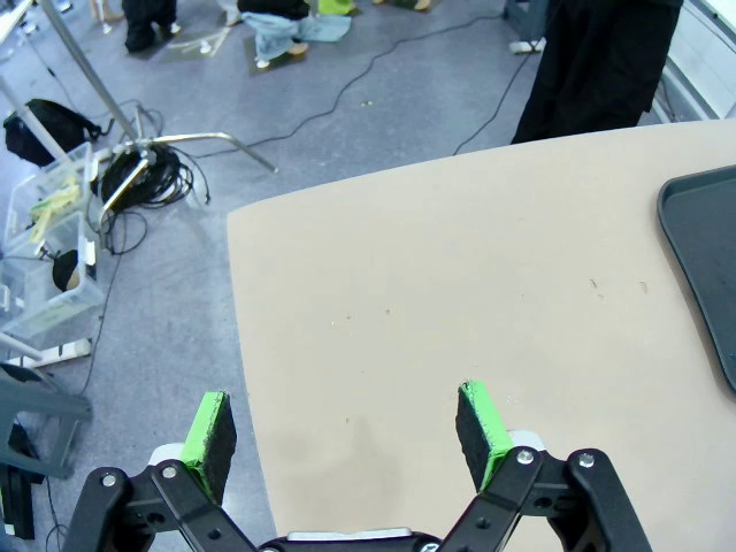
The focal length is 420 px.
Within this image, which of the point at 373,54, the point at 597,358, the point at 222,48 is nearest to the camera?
the point at 597,358

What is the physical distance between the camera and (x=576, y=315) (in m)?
0.33

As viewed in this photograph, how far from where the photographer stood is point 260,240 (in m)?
0.40

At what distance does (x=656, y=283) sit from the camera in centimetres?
33.5

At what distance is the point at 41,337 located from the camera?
1413mm

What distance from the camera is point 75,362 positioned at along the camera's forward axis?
136.1cm

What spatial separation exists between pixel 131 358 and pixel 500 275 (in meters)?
1.40

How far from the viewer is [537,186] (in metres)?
0.39

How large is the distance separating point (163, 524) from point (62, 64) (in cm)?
352.0

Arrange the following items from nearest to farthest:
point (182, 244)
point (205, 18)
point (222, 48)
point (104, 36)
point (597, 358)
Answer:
point (597, 358), point (182, 244), point (222, 48), point (205, 18), point (104, 36)

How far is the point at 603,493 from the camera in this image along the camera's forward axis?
0.08 meters

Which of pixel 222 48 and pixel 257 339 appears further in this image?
pixel 222 48

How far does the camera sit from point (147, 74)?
1939 millimetres

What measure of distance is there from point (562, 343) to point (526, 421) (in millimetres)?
75

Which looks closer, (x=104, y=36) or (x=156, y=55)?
(x=156, y=55)

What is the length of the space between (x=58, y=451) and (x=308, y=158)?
1.48 meters

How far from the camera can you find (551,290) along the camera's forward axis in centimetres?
34.5

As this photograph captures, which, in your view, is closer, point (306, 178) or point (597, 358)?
point (597, 358)

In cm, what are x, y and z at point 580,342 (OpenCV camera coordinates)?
(19.1, 4.9, 32.5)

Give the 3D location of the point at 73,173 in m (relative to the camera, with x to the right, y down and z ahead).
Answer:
(-1.322, -0.518, 1.561)

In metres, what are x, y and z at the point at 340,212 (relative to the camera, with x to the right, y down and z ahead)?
(-0.018, -0.070, 0.397)

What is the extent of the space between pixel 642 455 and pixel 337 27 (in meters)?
2.10

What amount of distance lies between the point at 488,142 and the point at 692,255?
127.5 cm
